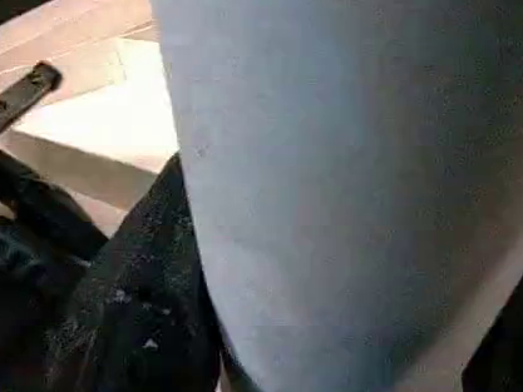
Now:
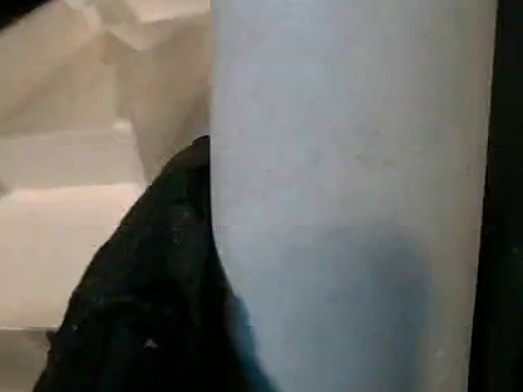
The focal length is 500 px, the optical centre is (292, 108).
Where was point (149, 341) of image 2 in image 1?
on the gripper
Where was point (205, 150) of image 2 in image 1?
on the gripper
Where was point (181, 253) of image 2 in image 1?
on the gripper
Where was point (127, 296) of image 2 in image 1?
on the gripper
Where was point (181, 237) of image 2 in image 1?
on the gripper
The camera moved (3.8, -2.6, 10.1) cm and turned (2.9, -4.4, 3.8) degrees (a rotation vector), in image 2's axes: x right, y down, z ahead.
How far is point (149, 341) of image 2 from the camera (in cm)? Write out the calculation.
In image 1: it moves with the camera, so can't triangulate
Depth ≈ 6.0 cm
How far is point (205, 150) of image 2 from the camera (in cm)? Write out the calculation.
In image 1: it moves with the camera, so can't triangulate
Depth ≈ 9.2 cm
